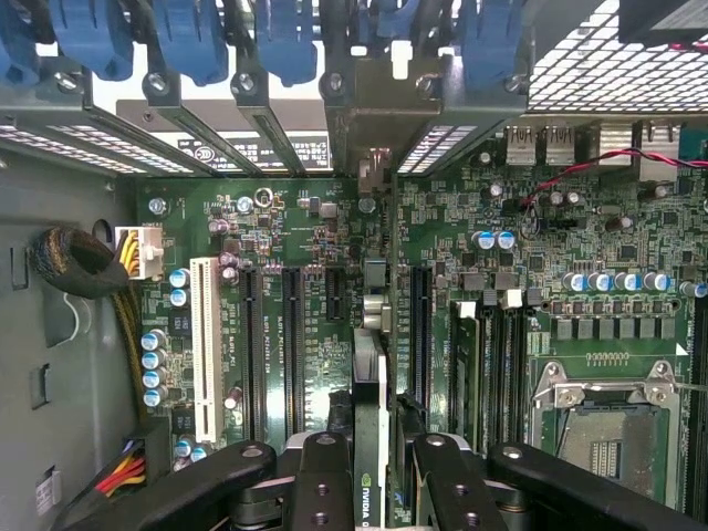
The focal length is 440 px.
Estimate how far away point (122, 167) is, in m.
0.177
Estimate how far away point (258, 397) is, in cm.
21.3
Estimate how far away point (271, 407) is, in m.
0.214
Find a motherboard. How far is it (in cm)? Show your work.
Location: (532, 321)
Endpoints: (147, 356), (696, 325)
Span in the image = √((696 − 147)² + (356 − 325)²) = 550 px
Physical span ≈ 27.1 cm
Distance = focal length × physical span / span in the image = 440 × 27.1 / 550 = 21.7 cm
